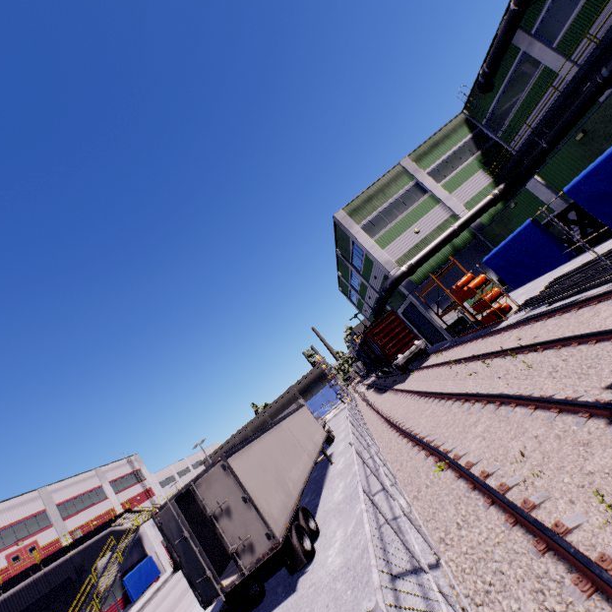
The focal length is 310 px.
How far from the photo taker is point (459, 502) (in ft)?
18.4

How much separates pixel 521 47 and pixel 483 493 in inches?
1201

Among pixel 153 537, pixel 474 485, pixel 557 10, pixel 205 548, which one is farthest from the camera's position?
pixel 153 537

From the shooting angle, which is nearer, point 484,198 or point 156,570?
point 484,198

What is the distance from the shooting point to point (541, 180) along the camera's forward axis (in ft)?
63.7

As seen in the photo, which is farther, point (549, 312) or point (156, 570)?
point (156, 570)

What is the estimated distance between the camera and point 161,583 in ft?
83.0

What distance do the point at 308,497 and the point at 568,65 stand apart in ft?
104

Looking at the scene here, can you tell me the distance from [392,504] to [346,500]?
178 inches

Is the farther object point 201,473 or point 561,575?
point 201,473

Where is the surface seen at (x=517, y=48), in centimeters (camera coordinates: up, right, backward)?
(1886, 1545, -2321)

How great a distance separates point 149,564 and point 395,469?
3256cm

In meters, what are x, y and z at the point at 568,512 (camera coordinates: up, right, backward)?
(-2.53, 3.22, -3.88)

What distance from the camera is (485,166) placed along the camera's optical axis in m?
28.8

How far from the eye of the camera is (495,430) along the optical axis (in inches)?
274

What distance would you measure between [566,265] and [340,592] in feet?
66.5

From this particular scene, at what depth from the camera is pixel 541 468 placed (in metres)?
4.87

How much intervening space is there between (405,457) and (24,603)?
38199mm

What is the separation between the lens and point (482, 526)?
4665 mm

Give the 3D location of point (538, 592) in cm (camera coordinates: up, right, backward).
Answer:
(-299, 242, -329)

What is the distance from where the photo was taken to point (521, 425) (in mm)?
6323

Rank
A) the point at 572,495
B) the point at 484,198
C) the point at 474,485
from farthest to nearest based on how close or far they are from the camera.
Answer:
the point at 484,198 → the point at 474,485 → the point at 572,495

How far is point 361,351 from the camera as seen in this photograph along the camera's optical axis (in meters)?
40.2
